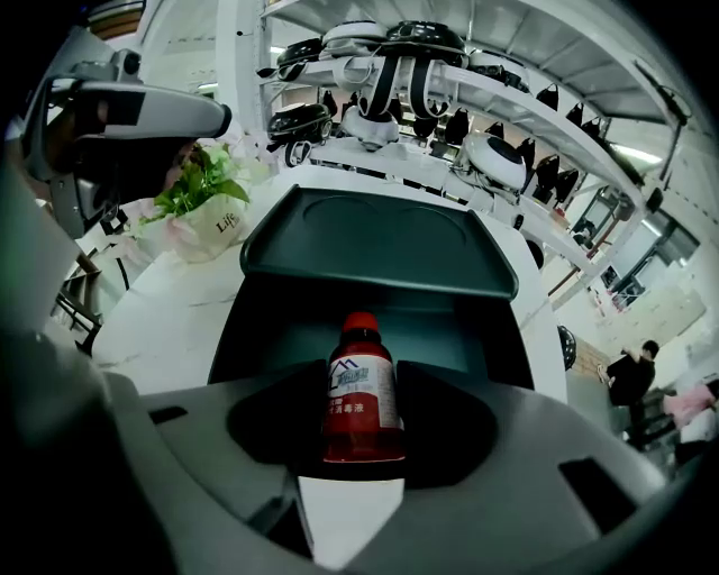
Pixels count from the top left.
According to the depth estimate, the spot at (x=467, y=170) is 23 inches from the camera.
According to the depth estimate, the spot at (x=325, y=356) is 6 inches from the camera.
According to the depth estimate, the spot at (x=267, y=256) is 5 inches from the camera.
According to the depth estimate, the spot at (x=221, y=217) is 8 inches from the camera.
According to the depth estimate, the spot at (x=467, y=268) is 6 inches from the camera.
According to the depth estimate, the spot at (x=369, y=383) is 3 inches from the camera.
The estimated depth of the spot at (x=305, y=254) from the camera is 6 inches.
